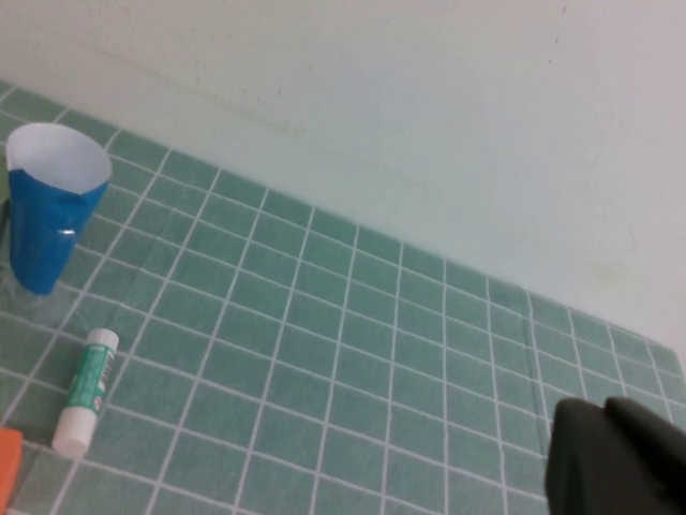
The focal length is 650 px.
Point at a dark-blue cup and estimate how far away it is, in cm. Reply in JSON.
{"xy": [48, 209], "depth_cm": 36.1}
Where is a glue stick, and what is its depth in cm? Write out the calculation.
Location: (87, 392)
Edges: (67, 456), (105, 328)
Apparent span = √((105 − 67)² + (456 − 328)²) = 134 px
Physical span ≈ 8.6 cm
Distance = focal length × physical span / apparent span = 650 × 8.6 / 134 = 41.7 cm
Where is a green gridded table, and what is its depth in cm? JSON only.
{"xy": [323, 355], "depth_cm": 52.0}
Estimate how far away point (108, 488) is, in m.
0.382
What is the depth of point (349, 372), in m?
0.519
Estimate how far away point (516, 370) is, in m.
0.602
